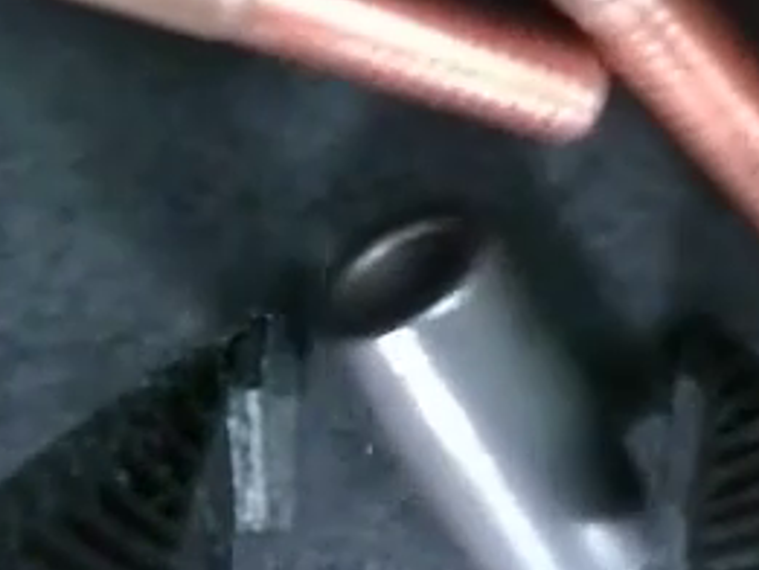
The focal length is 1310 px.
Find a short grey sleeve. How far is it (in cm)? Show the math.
Pixel: (490, 423)
Edges: (410, 478), (574, 358)
Apparent span = sqrt((574 - 410)^2 + (478 - 358)^2) = 203 px
Physical span: about 2.0 cm
Depth = focal length * physical span / apparent span = 1310 * 2.0 / 203 = 12.9 cm
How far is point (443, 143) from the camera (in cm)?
12.1
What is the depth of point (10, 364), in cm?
13.5
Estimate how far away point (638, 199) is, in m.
0.122
